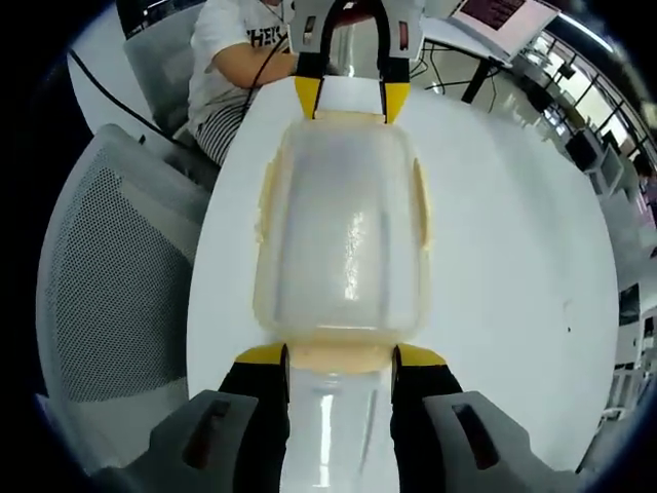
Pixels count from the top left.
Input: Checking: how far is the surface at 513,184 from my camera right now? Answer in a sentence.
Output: The surface at 513,184 has a depth from the camera of 282 mm.
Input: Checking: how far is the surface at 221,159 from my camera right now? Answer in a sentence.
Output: The surface at 221,159 has a depth from the camera of 479 mm.
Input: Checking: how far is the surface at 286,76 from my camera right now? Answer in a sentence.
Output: The surface at 286,76 has a depth from the camera of 332 mm.
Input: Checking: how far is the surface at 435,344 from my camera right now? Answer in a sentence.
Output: The surface at 435,344 has a depth from the camera of 200 mm.
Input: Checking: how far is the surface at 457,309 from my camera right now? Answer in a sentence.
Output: The surface at 457,309 has a depth from the camera of 212 mm.
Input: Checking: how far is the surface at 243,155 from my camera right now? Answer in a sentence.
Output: The surface at 243,155 has a depth from the camera of 261 mm.
